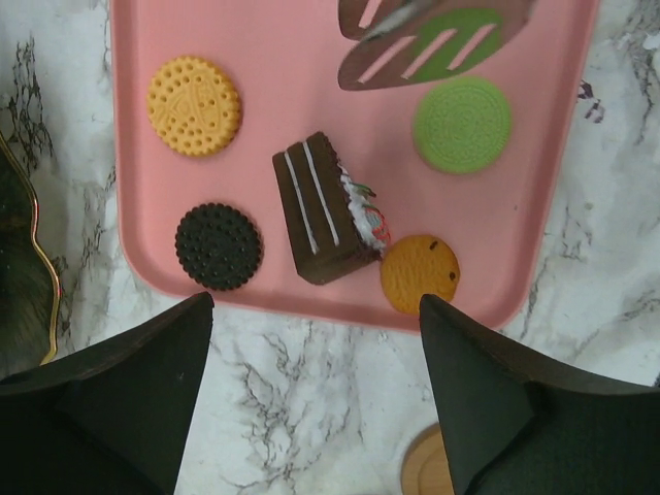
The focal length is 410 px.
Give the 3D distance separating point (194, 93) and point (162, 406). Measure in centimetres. 15.3 cm
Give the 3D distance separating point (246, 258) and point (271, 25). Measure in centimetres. 11.9 cm
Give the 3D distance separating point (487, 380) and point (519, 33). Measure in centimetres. 16.8 cm
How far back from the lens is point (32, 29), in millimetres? 215 mm
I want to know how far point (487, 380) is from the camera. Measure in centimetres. 8.5 cm
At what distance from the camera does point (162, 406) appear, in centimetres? 10.5 cm
